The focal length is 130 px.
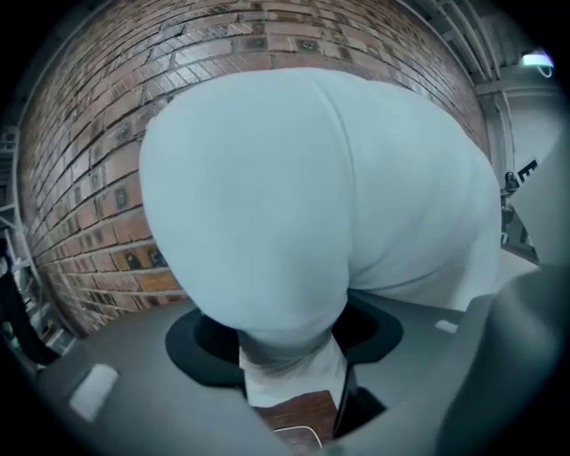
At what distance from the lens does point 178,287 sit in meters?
0.218
